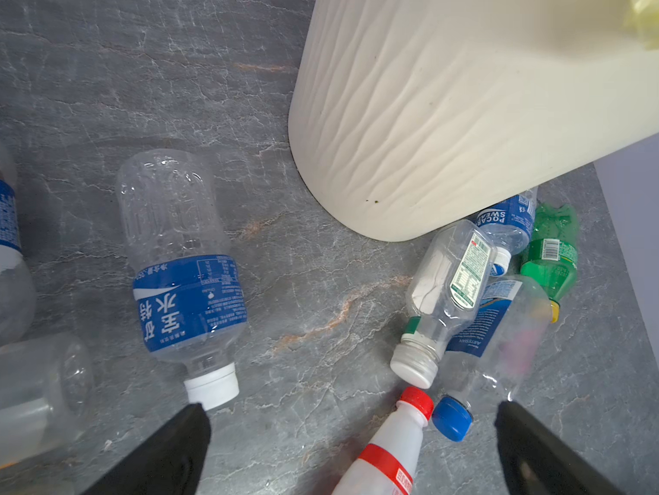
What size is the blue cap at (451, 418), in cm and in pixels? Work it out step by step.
Physical span ≈ 3.0 cm
Edges: (441, 432), (462, 405)
Span in pixels = sqrt((462 - 441)^2 + (432 - 405)^2) = 34 px
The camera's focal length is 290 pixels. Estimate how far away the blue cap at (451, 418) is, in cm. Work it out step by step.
Depth = focal length * physical span / span in pixels = 290 * 3.0 / 34 = 25.6 cm
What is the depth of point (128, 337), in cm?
21.0
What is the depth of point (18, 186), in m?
0.205
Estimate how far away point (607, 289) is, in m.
0.506
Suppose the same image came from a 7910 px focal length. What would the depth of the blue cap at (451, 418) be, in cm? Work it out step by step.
Depth = focal length * physical span / span in pixels = 7910 * 3.0 / 34 = 697.9 cm
